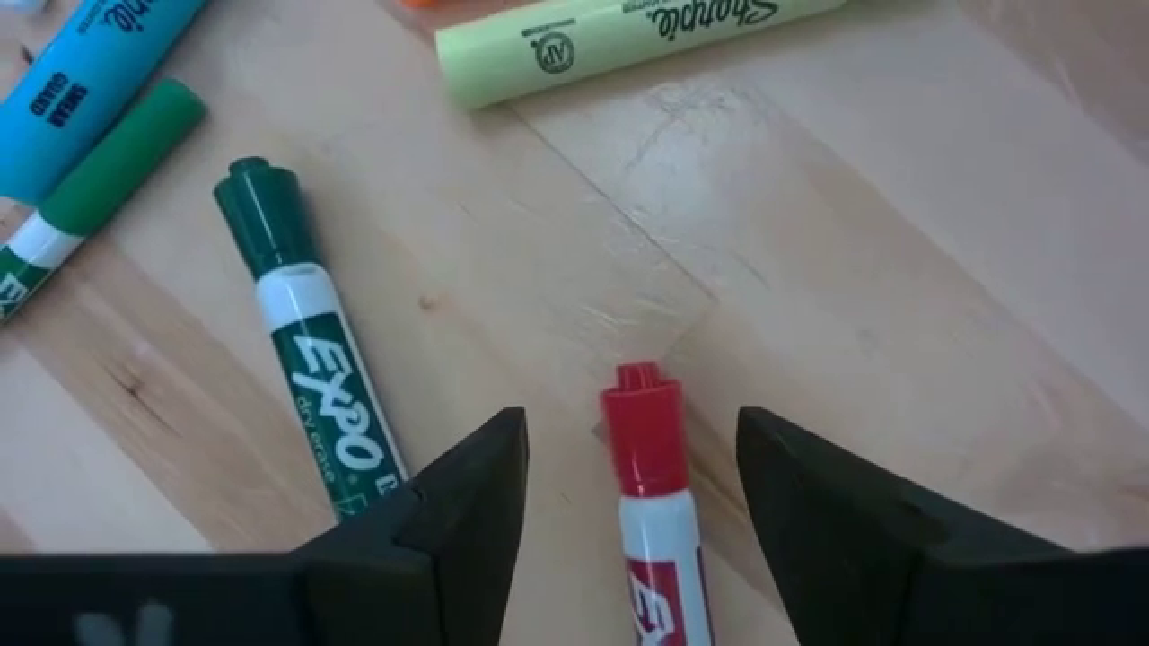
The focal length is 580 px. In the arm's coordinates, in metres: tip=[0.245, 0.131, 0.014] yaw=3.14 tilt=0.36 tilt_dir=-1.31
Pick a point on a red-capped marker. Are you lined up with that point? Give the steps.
Red-capped marker: at (650, 494)
Spot straight below the gripper: (633, 412)
Offset right in the picture ≈ 0.004 m
Offset up in the picture ≈ -0.018 m
Picture right, in the arm's axes = (cos(yaw), sin(yaw)) = (cos(3.14), sin(3.14)) = (-1.000, 0.002)
Picture up, in the arm's axes = (-sin(yaw), cos(yaw)) = (-0.002, -1.000)
Move = offset right * picture right + offset up * picture up = 0.004 * (-1.000, 0.002) + (-0.018) * (-0.002, -1.000) = (-0.004, 0.018) m
Target = tip + move = (0.245, 0.131) + (-0.004, 0.018) = (0.241, 0.149) m
Length of the move = sqrt((-0.004)^2 + 0.018^2) = 0.018 m
Lined up (within 0.02 m)? 0.018 < 0.02, so yes
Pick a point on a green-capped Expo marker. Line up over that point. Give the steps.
Green-capped Expo marker: at (309, 366)
Spot straight below the gripper: (633, 412)
Offset right in the picture ≈ -0.071 m
Offset up in the picture ≈ 0.009 m
Picture right, in the arm's axes = (cos(yaw), sin(yaw)) = (cos(3.14), sin(3.14)) = (-1.000, 0.002)
Picture up, in the arm's axes = (-sin(yaw), cos(yaw)) = (-0.002, -1.000)
Move = offset right * picture right + offset up * picture up = -0.071 * (-1.000, 0.002) + 0.009 * (-0.002, -1.000) = (0.071, -0.009) m
Target = tip + move = (0.245, 0.131) + (0.071, -0.009) = (0.316, 0.122) m
Length of the move = sqrt(0.071^2 + (-0.009)^2) = 0.072 m
Lined up before the move (within 0.02 m)? 0.072 >= 0.02, so no
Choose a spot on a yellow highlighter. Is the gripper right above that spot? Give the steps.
Yellow highlighter: at (640, 36)
Spot straight below the gripper: (633, 412)
Offset right in the picture ≈ 0.002 m
Offset up in the picture ≈ 0.081 m
Picture right, in the arm's axes = (cos(yaw), sin(yaw)) = (cos(3.14), sin(3.14)) = (-1.000, 0.002)
Picture up, in the arm's axes = (-sin(yaw), cos(yaw)) = (-0.002, -1.000)
Move = offset right * picture right + offset up * picture up = 0.002 * (-1.000, 0.002) + 0.081 * (-0.002, -1.000) = (-0.002, -0.081) m
Target = tip + move = (0.245, 0.131) + (-0.002, -0.081) = (0.243, 0.050) m
Length of the move = sqrt((-0.002)^2 + (-0.081)^2) = 0.081 m
Lined up (within 0.02 m)? 0.081 >= 0.02, so no
